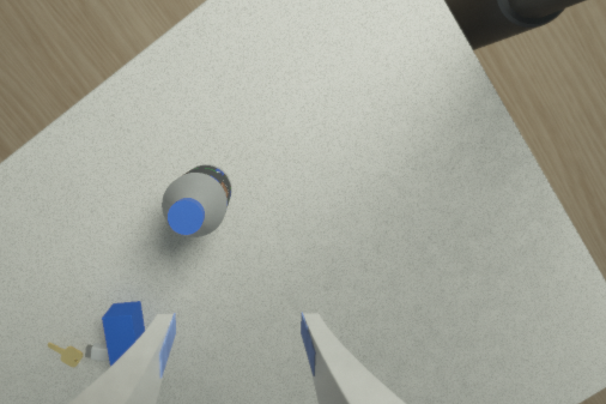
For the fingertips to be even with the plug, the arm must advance 31.4 cm.
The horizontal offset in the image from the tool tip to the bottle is 3.9 cm to the left.
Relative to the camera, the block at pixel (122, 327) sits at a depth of 46.6 cm.
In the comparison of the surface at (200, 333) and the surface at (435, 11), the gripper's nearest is the surface at (200, 333).
